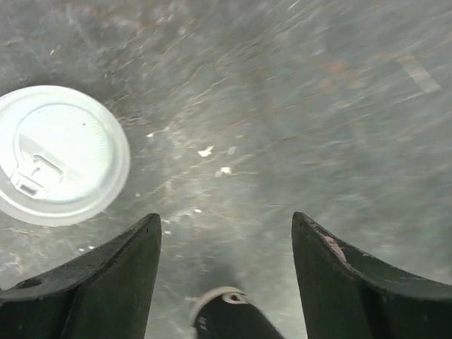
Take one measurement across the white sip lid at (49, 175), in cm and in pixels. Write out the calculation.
Actual size ≈ 9.8 cm
Edges: (49, 86), (49, 225)
Size in pixels = 225 − 86 = 139 px
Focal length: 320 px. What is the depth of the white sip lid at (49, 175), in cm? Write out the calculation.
Depth = focal length × actual size / size in pixels = 320 × 9.8 / 139 = 22.6 cm
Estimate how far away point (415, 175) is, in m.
0.364
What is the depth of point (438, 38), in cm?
31.5
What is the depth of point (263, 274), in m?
0.328
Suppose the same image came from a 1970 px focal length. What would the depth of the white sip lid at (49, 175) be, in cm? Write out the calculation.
Depth = focal length × actual size / size in pixels = 1970 × 9.8 / 139 = 138.9 cm
